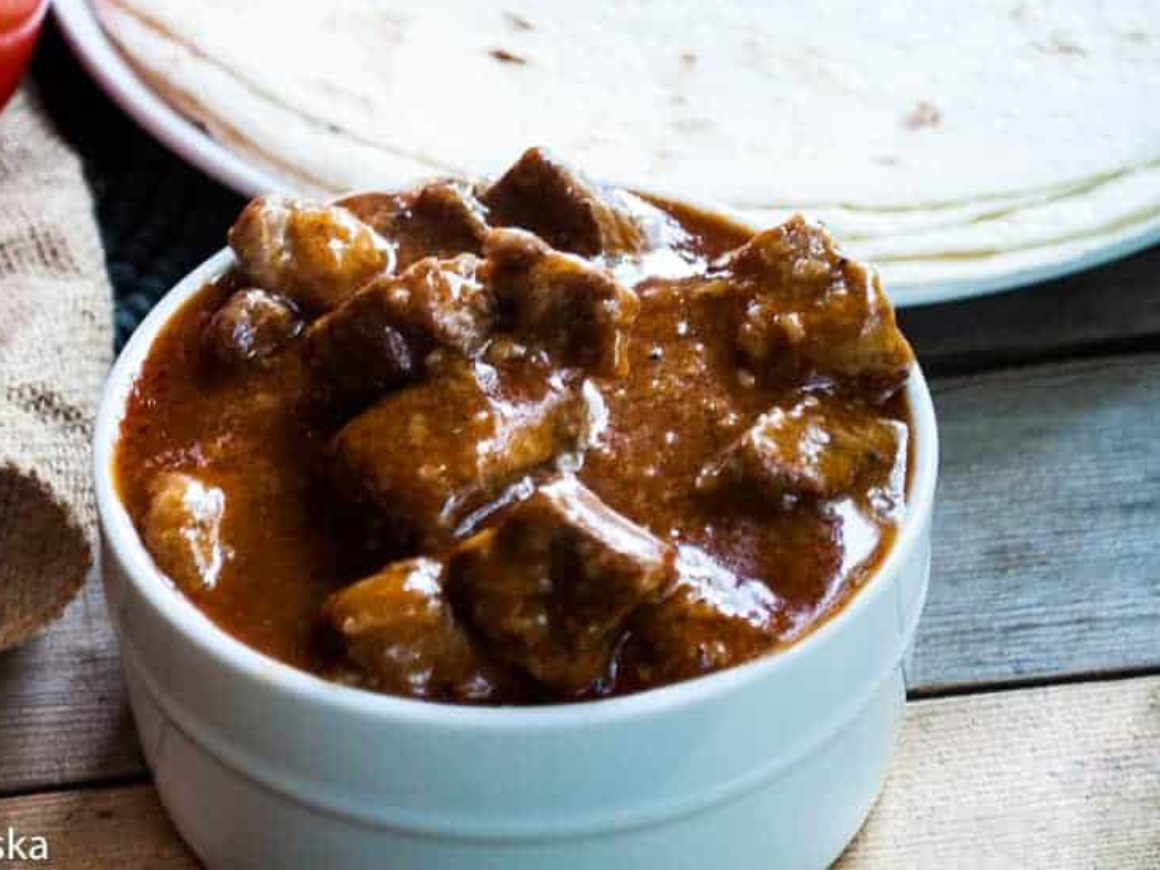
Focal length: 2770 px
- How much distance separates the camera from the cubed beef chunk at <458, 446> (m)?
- 0.370 m
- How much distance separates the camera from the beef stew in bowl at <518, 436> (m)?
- 0.373 m
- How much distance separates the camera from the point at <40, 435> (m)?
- 0.451 m
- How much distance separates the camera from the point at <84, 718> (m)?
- 0.433 m
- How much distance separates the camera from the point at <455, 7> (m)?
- 0.536 m
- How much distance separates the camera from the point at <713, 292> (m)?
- 0.404 m
